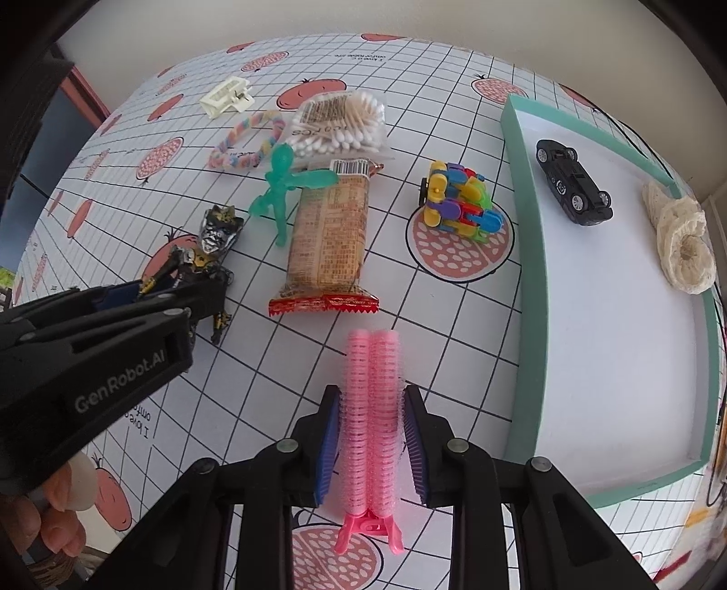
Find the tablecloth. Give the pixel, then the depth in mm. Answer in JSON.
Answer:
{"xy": [145, 427], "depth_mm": 137}

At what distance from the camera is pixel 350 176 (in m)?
0.140

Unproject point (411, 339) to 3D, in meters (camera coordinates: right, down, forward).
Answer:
(0.022, 0.010, 0.142)

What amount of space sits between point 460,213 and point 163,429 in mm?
218

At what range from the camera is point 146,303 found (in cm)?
7.8

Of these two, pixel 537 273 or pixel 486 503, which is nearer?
pixel 486 503

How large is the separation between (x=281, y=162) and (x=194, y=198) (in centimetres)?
10.6

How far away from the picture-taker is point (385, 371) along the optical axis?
0.106m

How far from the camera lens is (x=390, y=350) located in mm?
107

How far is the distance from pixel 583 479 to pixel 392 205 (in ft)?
0.690

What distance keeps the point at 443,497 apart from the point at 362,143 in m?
0.180

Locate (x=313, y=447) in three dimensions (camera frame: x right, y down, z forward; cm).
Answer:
(-1.7, 3.9, 7.9)

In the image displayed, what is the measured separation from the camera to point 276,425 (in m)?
0.135

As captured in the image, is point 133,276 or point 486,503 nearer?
point 486,503

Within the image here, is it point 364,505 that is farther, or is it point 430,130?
point 430,130

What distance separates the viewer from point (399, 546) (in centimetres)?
10.3

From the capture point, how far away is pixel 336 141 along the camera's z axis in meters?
0.148

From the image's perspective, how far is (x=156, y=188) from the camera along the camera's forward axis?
0.191m
